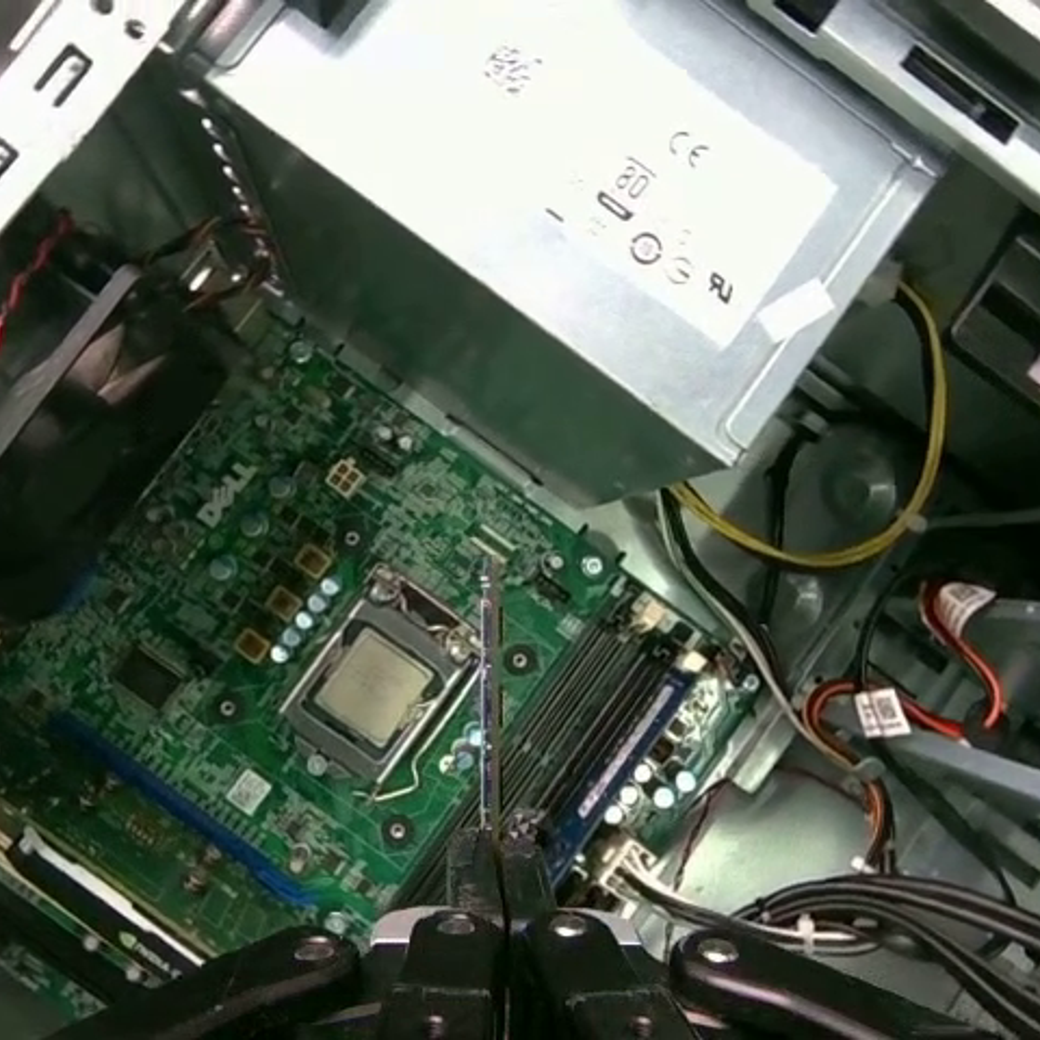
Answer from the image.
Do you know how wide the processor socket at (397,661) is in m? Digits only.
0.047
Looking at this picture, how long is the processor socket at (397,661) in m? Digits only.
0.066
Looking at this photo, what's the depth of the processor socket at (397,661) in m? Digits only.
0.303
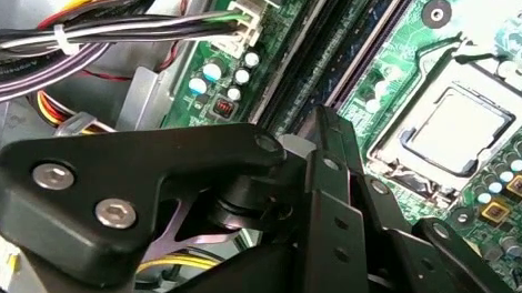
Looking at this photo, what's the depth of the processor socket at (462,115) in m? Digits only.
0.194
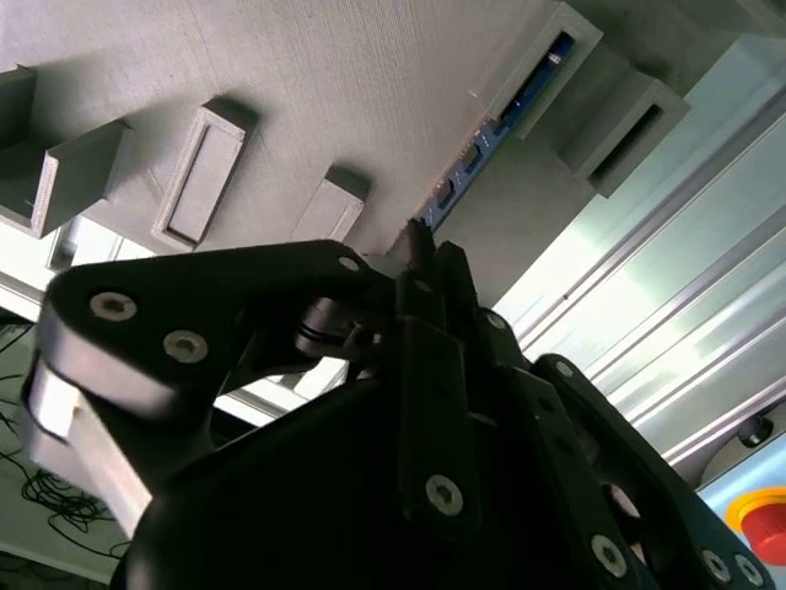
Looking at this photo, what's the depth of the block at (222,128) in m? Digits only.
0.164
